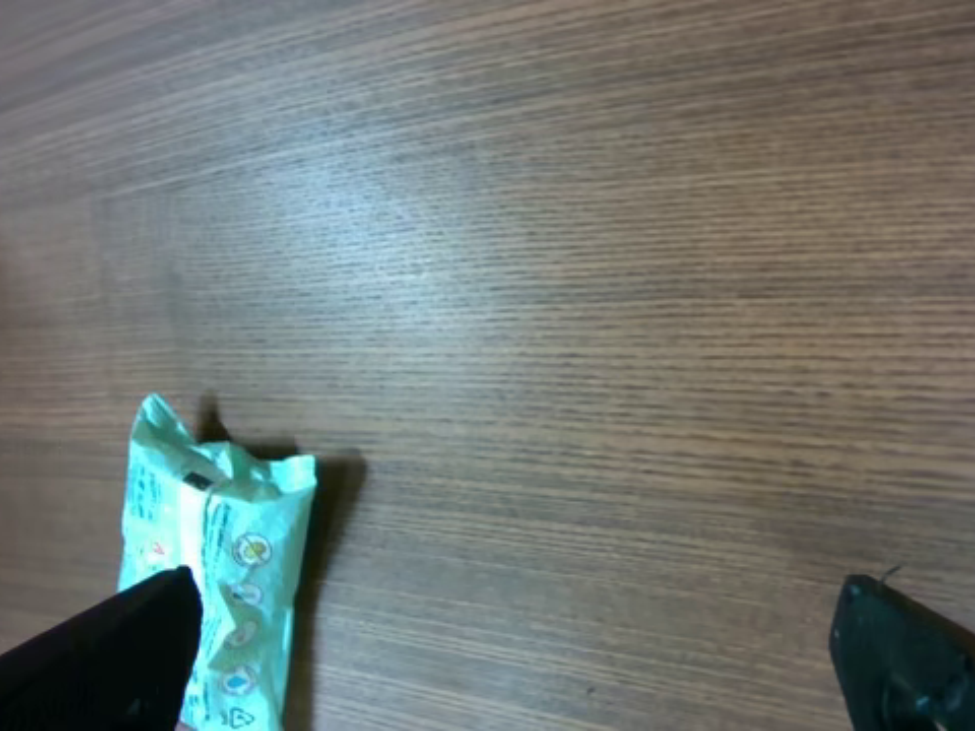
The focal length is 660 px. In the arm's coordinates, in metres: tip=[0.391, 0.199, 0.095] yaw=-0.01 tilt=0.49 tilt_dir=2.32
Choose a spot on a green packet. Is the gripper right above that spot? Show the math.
Green packet: at (218, 504)
Spot straight below the gripper: (641, 458)
Gap right in the picture ≈ -0.131 m
Gap up in the picture ≈ -0.020 m
Picture right, in the arm's axes = (cos(yaw), sin(yaw)) = (cos(-0.01), sin(-0.01)) = (1.000, -0.010)
Picture up, in the arm's axes = (-sin(yaw), cos(yaw)) = (0.010, 1.000)
Move = gap right * picture right + gap up * picture up = -0.131 * (1.000, -0.010) + (-0.020) * (0.010, 1.000) = (-0.131, -0.019) m
Goal = tip + move = (0.391, 0.199) + (-0.131, -0.019) = (0.260, 0.180) m
Length of the move = sqrt((-0.131)^2 + (-0.019)^2) = 0.132 m
Lined up (within 0.02 m)? 0.132 >= 0.02, so no
